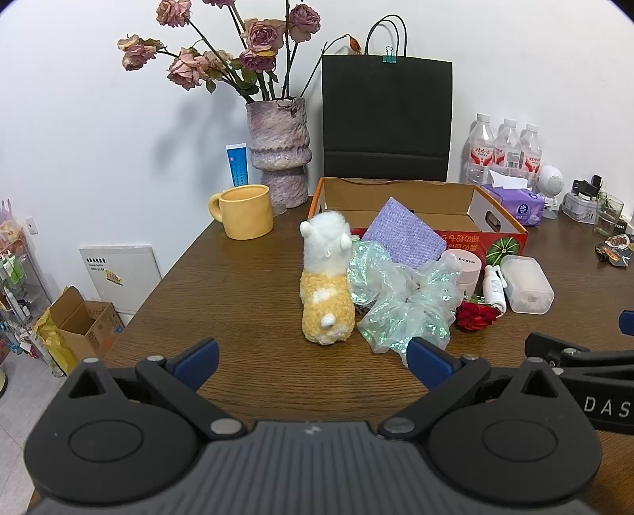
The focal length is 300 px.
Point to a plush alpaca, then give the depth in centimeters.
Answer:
(326, 288), 30.0 centimeters

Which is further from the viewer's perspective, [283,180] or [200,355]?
[283,180]

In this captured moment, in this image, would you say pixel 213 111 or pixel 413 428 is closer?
pixel 413 428

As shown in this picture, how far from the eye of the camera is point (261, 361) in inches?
11.65

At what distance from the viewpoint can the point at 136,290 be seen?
100.3 cm

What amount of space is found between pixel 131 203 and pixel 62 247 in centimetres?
55.5

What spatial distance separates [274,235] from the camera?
538mm

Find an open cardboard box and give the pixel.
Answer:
(400,198)

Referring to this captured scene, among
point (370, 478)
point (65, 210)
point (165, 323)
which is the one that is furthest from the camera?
point (65, 210)

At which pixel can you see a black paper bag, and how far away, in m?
[386,119], 0.508 m

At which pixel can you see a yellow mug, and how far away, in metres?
(245, 211), 0.502 metres

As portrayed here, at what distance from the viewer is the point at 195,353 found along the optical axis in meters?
0.116

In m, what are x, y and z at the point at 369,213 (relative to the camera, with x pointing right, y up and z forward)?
(0.112, 0.110, 0.592)

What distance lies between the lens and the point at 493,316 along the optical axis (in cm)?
28.1

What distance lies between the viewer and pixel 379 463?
0.047m

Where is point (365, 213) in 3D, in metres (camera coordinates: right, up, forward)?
(0.106, 0.110, 0.593)

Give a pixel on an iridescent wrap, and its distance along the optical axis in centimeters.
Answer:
(400, 300), 29.2 centimeters

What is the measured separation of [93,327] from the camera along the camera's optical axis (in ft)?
3.061

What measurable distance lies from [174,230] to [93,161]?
398 mm

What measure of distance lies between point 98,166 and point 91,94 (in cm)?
25.5

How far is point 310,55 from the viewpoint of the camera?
1.790 feet

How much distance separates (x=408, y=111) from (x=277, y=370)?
0.503m
